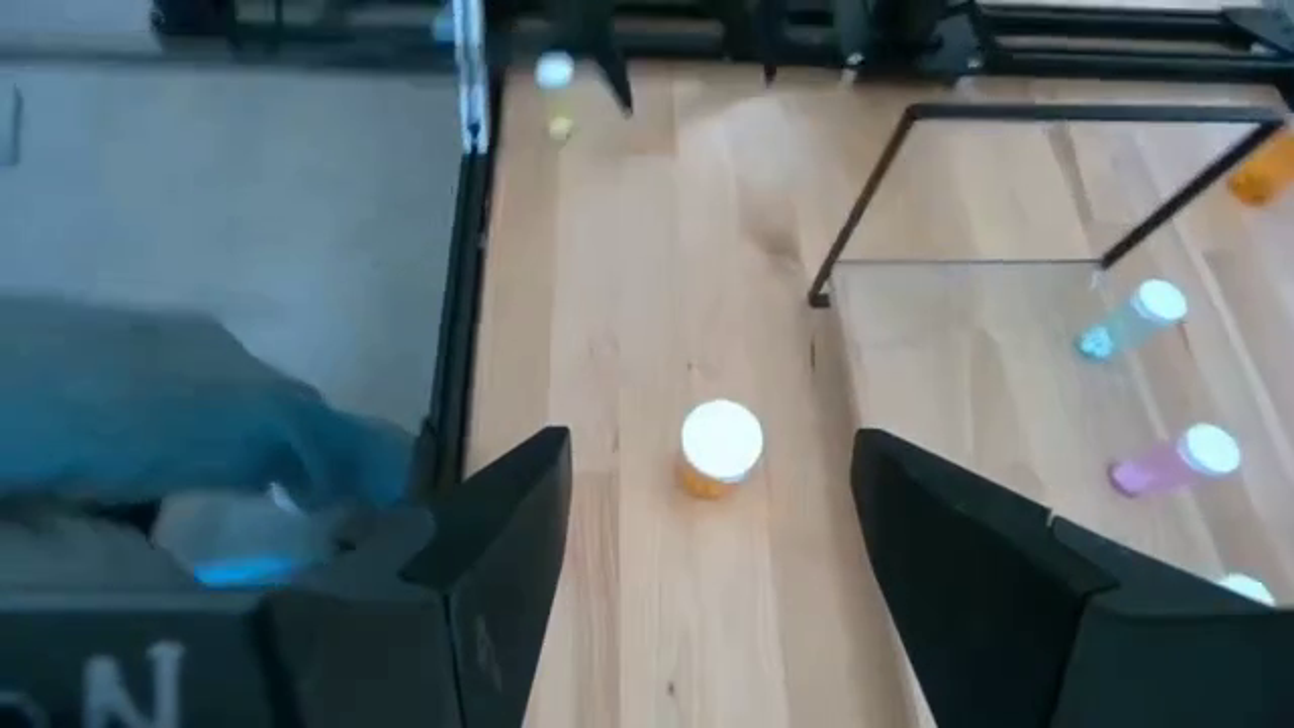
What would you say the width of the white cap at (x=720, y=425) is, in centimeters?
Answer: roughly 4.4 centimeters
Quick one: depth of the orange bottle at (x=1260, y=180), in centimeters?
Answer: roughly 54.9 centimeters
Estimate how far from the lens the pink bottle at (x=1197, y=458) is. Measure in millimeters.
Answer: roughly 336 millimeters
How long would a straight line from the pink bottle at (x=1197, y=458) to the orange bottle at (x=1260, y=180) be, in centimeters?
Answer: roughly 37.6 centimeters
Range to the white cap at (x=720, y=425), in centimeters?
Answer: roughly 37.1 centimeters
